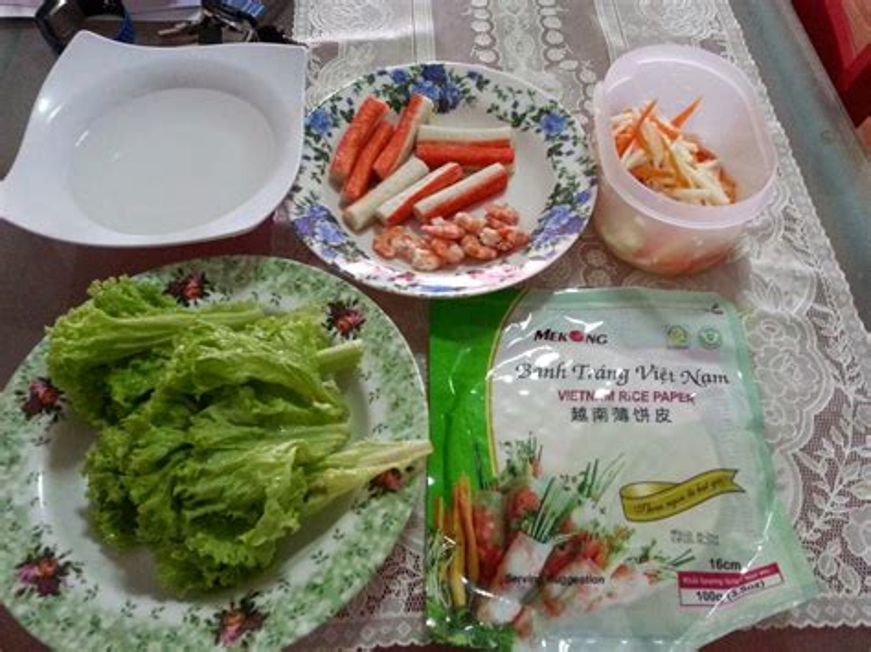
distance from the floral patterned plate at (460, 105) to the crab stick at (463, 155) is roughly 5.0 cm
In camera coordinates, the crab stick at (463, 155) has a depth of 69.1 cm.
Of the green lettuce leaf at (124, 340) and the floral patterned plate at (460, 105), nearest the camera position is the green lettuce leaf.
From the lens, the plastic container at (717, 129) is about 69.3 cm away.
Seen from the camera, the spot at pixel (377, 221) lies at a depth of 66.9 cm.
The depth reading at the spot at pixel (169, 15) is 75.9 cm.
